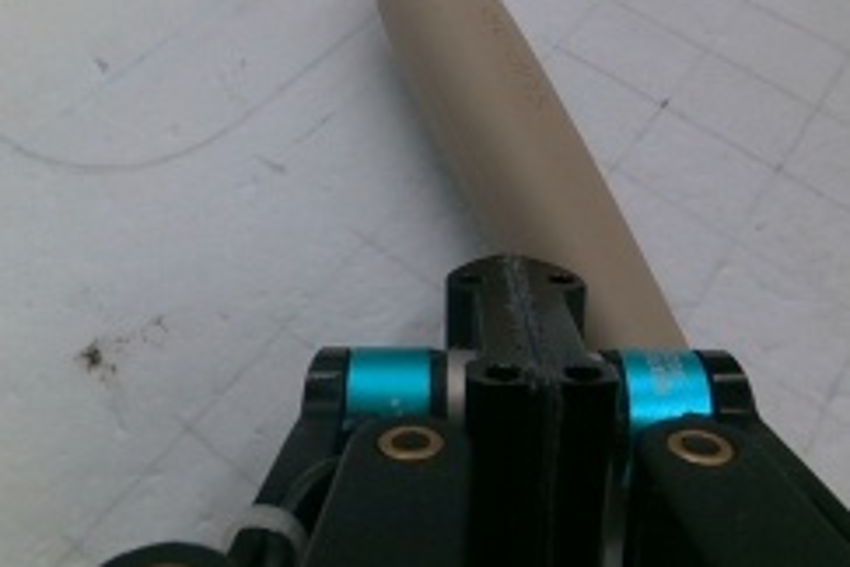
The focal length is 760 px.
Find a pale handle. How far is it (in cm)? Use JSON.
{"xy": [540, 194], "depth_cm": 9.7}
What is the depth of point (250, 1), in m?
0.148
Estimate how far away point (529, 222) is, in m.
0.097
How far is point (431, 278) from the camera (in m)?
0.119
